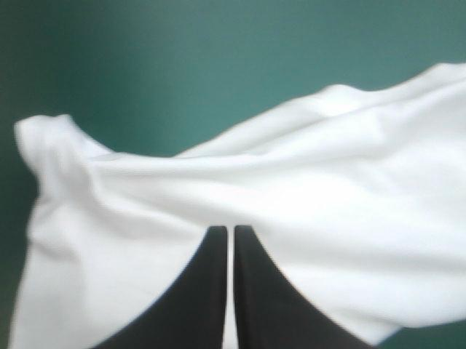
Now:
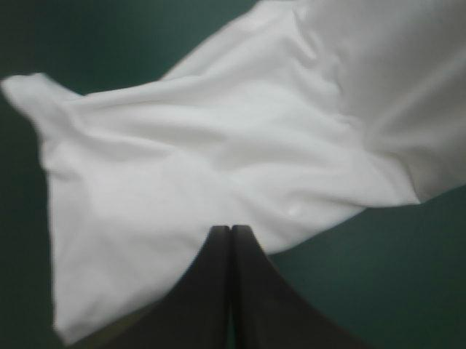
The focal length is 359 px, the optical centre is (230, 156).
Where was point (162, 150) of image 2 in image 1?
[191, 235]
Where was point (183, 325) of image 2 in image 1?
on the gripper
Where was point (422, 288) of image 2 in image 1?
out of view
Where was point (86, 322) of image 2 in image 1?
out of view
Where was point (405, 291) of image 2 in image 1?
out of view
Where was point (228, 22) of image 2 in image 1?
[291, 94]
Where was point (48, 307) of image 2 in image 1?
out of view
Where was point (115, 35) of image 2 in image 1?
[154, 81]
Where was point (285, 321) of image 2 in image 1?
on the gripper
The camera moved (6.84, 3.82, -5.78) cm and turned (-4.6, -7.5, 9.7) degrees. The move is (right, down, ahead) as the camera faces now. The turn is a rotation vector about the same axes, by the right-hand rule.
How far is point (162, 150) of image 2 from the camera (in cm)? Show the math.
In image 1: (191, 235)
Lens distortion: small
With the camera's turn undone = (191, 235) rotated by (4.6, 7.5, -9.7) degrees = (249, 207)
Parallax in x = 249 − 162 = 87 px
Pixels from centre = 249 − 230 = 19 px
Depth = (focal length × move right − pixels from centre × move ahead) ÷ parallax = (359 × 6.84 − 19 × (-5.78)) ÷ 87 = (2455.56 − (-109.82)) ÷ 87 = 2565.38 ÷ 87 = 29.5 cm
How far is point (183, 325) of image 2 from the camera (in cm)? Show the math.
In image 1: it moves with the camera, so can't triangulate
Depth ≈ 6.5 cm
